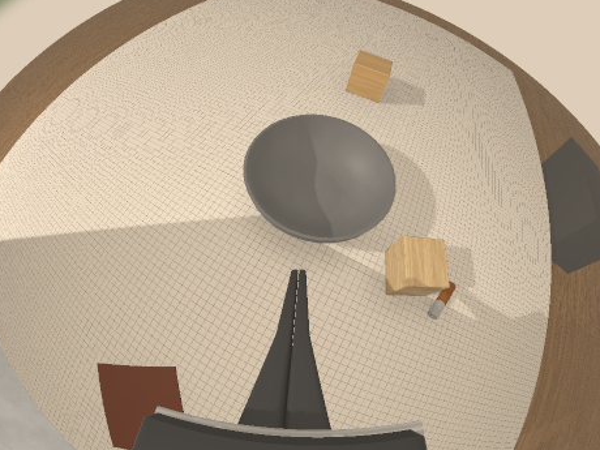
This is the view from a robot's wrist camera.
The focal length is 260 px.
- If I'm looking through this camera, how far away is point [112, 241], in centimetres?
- approx. 26.3 cm
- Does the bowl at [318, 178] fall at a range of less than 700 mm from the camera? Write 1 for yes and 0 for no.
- 1
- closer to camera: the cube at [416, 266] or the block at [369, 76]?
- the cube
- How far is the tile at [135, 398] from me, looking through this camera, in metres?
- approx. 0.193 m
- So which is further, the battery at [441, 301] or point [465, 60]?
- point [465, 60]
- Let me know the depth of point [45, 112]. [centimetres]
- approx. 35.2 cm
